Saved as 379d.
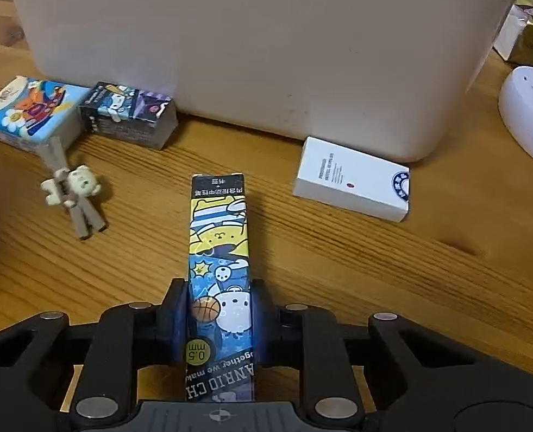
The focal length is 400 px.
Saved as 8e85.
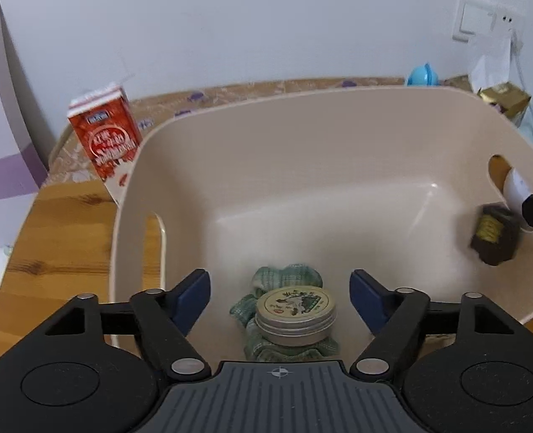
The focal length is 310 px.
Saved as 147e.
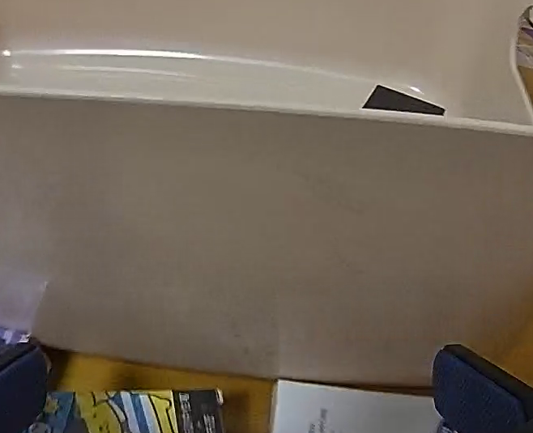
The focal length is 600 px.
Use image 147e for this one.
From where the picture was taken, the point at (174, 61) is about 12.1 inches away.
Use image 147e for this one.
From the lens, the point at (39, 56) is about 12.2 inches away.
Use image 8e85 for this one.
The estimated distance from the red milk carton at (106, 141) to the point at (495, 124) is 13.9 inches.
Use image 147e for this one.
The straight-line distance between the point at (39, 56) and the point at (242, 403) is 8.9 inches.
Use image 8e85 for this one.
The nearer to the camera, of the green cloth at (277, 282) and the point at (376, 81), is the green cloth at (277, 282).
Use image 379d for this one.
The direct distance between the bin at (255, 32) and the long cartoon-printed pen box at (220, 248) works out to 3.8 inches.
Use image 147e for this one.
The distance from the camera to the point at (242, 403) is 7.3 inches.
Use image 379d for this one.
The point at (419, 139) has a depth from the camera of 8.0 inches.
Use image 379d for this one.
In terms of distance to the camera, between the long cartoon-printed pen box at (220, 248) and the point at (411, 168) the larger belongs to the point at (411, 168).
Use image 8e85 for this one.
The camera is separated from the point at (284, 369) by 2.5 inches.
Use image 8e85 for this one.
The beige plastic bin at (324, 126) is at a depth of 9.8 inches.
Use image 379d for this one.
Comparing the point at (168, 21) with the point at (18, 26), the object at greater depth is the point at (18, 26).
